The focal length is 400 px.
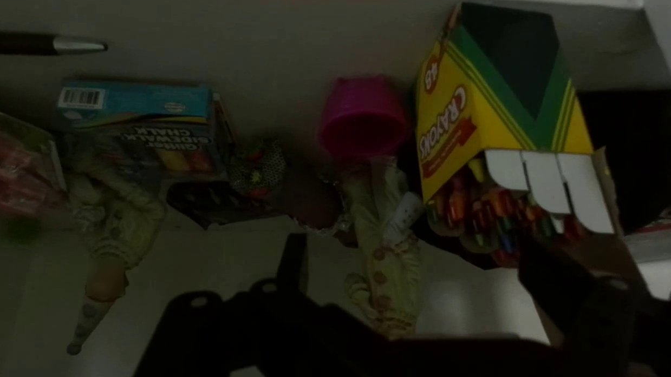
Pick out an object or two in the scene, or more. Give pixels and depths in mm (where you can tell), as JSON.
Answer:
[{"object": "pen", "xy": [51, 44], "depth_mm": 212}, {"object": "yellow-green crayon box", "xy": [451, 126], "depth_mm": 195}, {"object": "pale clown figurine", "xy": [383, 272], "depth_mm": 315}, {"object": "small pink cup", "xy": [365, 115]}, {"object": "sidewalk chalk box", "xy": [138, 99], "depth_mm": 238}]

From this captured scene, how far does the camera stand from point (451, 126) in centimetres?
19.5

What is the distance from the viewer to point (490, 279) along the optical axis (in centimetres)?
55.8

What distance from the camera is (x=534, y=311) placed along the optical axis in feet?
1.806

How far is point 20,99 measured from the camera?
0.847ft

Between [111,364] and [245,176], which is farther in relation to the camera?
[111,364]

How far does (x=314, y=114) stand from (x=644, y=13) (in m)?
0.200

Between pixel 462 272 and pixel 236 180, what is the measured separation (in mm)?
383

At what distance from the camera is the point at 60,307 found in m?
0.488

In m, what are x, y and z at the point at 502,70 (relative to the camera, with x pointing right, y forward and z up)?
(0.078, 0.185, 0.055)

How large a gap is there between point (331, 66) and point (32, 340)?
493 mm

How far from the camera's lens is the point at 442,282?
21.54 inches

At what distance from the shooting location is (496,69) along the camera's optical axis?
0.185 meters

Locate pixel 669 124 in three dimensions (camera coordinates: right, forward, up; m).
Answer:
(0.221, 0.261, 0.042)

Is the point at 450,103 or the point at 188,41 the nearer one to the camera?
the point at 450,103

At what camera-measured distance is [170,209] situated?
1.518 ft

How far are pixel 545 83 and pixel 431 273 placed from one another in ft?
1.322

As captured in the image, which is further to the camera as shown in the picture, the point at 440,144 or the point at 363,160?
the point at 363,160
